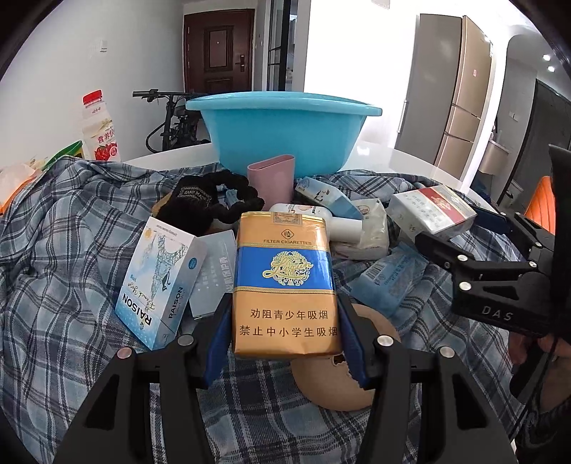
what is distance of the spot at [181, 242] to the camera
Roughly 13.5cm.

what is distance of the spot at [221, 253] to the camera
Roughly 16.6cm.

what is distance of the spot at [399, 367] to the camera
Roughly 5.9cm.

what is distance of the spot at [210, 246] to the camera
Roughly 16.6cm.

